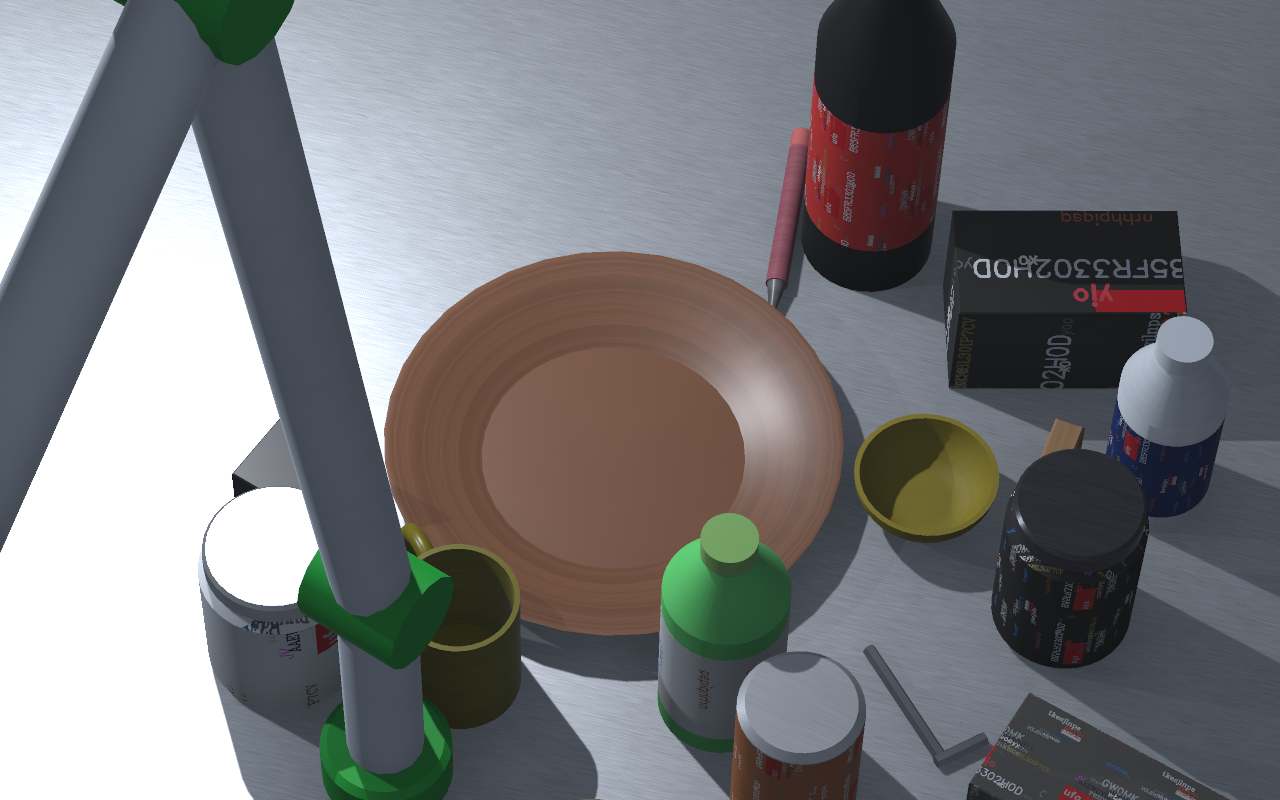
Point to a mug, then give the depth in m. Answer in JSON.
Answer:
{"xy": [471, 634], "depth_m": 2.320}

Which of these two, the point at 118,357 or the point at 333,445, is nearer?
the point at 333,445

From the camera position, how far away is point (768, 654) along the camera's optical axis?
2.216m

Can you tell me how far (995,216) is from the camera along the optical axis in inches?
94.28

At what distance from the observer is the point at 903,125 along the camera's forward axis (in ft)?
7.639

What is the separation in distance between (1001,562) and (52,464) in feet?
1.752

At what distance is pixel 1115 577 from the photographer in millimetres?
2242

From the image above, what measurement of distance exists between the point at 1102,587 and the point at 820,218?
303 millimetres

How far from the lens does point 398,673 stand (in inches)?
84.86

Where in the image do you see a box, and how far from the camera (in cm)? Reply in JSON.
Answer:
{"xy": [1057, 295], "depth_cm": 236.5}

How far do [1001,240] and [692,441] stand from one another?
20.6 centimetres

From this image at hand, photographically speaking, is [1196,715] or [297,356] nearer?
[297,356]

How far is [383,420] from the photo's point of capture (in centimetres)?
240.2

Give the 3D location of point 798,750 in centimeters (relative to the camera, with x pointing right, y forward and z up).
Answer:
(8.0, 214.9, -17.7)

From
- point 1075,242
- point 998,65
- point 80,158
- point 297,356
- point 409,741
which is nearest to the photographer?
point 80,158

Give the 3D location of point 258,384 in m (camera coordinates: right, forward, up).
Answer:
(-0.216, 2.414, 0.009)

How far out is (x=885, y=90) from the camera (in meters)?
2.302

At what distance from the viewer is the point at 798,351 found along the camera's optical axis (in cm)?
240.7

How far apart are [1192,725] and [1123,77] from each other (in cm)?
44.4
